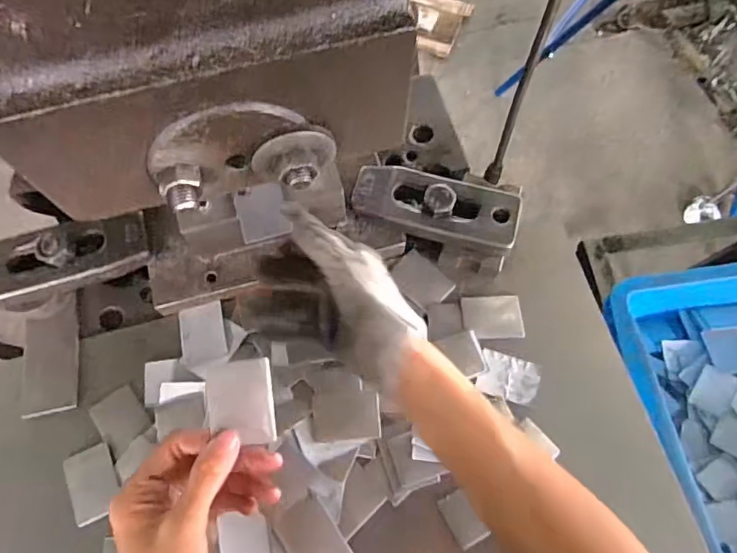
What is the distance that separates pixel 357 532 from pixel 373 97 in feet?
0.97

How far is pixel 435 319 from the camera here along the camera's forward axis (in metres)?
0.43

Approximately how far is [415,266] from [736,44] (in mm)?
1604

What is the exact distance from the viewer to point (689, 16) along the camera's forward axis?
164.7 centimetres

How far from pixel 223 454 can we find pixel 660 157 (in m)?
1.47

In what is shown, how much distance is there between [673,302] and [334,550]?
1.521 feet

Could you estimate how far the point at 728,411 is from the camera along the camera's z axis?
0.54 m

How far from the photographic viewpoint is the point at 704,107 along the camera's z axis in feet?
4.93

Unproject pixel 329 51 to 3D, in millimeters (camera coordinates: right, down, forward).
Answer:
(-15, -86, 206)

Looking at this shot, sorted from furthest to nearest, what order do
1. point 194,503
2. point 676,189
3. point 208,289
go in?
point 676,189, point 208,289, point 194,503

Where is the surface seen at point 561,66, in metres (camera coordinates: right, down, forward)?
(0.553, -0.604, 1.541)

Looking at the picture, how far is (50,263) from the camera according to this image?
39.9 cm

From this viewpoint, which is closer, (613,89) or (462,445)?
(462,445)

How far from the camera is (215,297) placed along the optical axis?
0.43m

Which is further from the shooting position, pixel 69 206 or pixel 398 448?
pixel 398 448

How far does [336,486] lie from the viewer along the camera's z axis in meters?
0.39

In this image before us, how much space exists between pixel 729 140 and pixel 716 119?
69mm

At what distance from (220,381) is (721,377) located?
514 millimetres

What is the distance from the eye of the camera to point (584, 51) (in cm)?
156.9

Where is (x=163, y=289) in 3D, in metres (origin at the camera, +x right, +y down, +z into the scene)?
(-0.162, 0.010, 0.423)

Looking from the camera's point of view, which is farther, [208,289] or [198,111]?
[208,289]

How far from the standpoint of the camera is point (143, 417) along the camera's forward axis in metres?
0.41

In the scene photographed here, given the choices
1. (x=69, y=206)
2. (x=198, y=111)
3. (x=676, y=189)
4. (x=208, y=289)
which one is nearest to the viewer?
(x=198, y=111)
